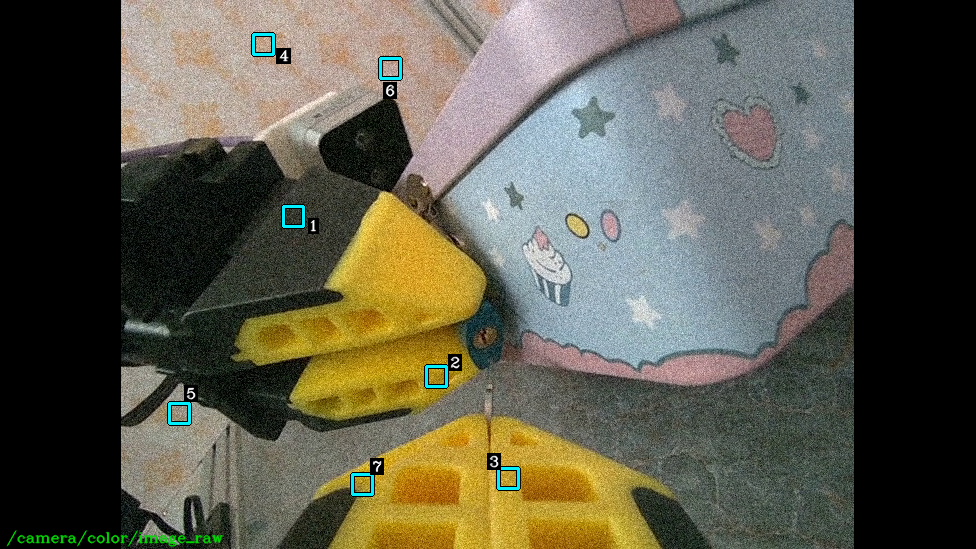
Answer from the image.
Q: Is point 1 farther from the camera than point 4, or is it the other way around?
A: point 4
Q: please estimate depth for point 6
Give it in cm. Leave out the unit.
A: 73.3
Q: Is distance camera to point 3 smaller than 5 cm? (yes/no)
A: No.
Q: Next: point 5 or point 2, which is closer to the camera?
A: point 2
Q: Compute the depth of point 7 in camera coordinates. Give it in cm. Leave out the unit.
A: 6.6
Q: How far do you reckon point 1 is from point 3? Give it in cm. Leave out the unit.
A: 9.3
